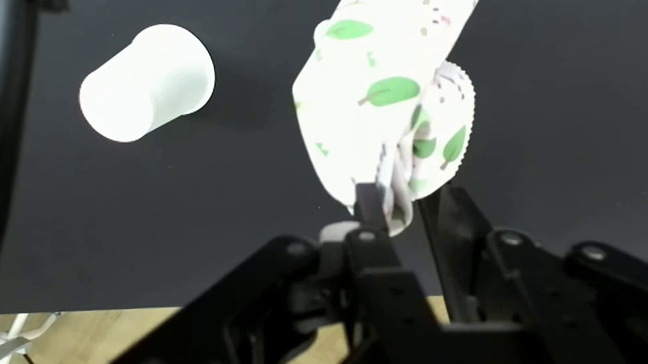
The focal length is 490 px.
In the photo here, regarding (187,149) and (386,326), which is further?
(187,149)

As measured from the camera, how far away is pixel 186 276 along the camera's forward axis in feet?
1.980

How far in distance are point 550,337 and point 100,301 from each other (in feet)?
2.151

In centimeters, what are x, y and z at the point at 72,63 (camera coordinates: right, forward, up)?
(-25.4, 49.0, 12.0)

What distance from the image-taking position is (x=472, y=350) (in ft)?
0.300

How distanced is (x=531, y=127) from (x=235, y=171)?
0.300 m

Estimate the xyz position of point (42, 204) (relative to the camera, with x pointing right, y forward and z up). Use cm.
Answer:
(-33.2, 58.0, -2.6)

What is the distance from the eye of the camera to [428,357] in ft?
0.258

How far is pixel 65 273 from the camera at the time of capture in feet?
2.055

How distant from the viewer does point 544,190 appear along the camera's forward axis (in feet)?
1.619

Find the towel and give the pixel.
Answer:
(373, 73)

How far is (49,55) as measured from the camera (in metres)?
0.489

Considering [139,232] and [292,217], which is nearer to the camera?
[292,217]

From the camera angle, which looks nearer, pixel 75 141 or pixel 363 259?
pixel 363 259

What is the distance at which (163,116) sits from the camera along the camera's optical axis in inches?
16.10

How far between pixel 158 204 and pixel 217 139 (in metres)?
0.115

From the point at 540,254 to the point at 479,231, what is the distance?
19mm

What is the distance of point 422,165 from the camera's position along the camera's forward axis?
18.3cm
